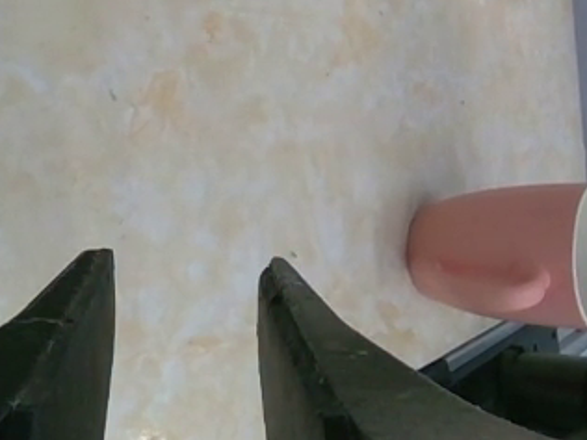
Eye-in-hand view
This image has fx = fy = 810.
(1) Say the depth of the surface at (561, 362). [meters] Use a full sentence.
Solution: The estimated depth of the surface at (561, 362) from the camera is 0.586 meters.
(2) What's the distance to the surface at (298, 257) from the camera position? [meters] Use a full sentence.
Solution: The estimated depth of the surface at (298, 257) from the camera is 0.421 meters.
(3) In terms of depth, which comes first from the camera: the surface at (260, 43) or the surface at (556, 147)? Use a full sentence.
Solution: Between the surface at (260, 43) and the surface at (556, 147), the one more in the foreground is the surface at (260, 43).
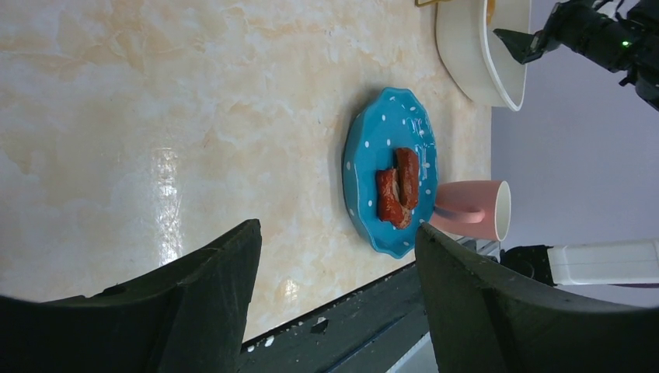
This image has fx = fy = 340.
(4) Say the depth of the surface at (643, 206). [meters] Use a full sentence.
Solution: The estimated depth of the surface at (643, 206) from the camera is 0.657 meters.
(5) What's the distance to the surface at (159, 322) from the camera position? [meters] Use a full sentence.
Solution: The estimated depth of the surface at (159, 322) from the camera is 0.066 meters.
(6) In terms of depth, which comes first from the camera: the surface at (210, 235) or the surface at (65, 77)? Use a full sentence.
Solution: Between the surface at (210, 235) and the surface at (65, 77), the one more in the foreground is the surface at (65, 77).
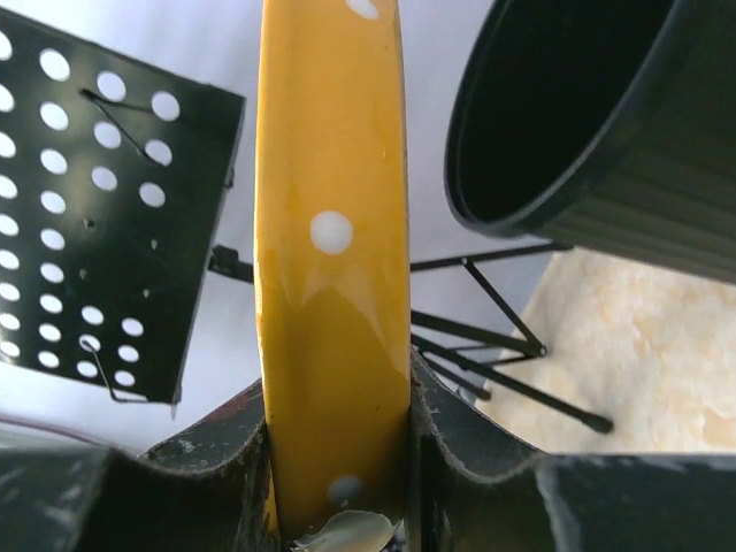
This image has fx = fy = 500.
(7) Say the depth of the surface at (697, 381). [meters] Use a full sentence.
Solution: The estimated depth of the surface at (697, 381) from the camera is 0.435 meters.
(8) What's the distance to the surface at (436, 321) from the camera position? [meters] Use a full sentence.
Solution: The estimated depth of the surface at (436, 321) from the camera is 0.599 meters.
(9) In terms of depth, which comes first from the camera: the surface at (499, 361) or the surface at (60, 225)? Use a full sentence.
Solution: Between the surface at (499, 361) and the surface at (60, 225), the one more in the foreground is the surface at (60, 225).
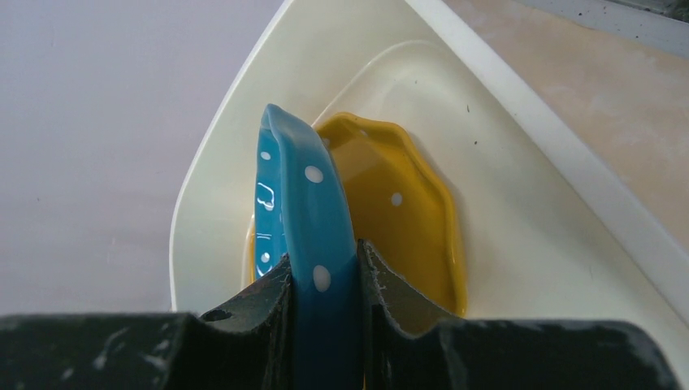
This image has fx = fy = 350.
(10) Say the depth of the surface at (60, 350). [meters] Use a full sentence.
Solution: The estimated depth of the surface at (60, 350) from the camera is 0.032 meters.
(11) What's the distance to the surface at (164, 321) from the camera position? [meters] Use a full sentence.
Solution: The estimated depth of the surface at (164, 321) from the camera is 0.035 meters.
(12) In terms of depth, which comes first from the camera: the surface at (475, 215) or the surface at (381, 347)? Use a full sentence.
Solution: Between the surface at (475, 215) and the surface at (381, 347), the one more in the foreground is the surface at (381, 347).
